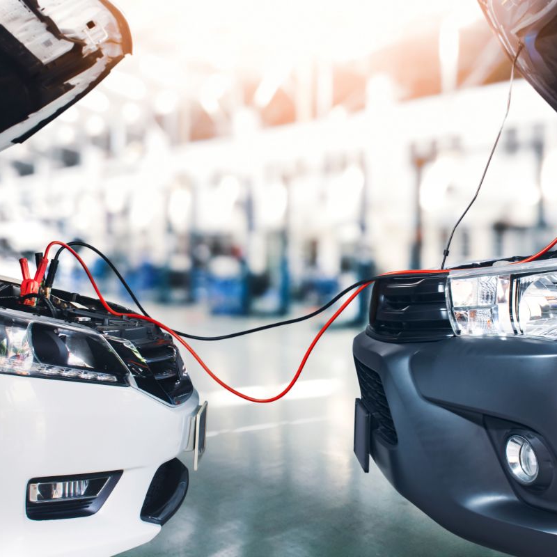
Camera-to-fog light at (68, 495) range (metres)? Answer in a sentence.
Answer:
The range from the camera to the fog light at (68, 495) is 1.19m.
Next, the distance between the license plate bracket at (363, 434) and the fog light at (68, 495). [metres] Answer in a sentence.
Answer:
A straight line from the license plate bracket at (363, 434) to the fog light at (68, 495) would be 0.63m long.
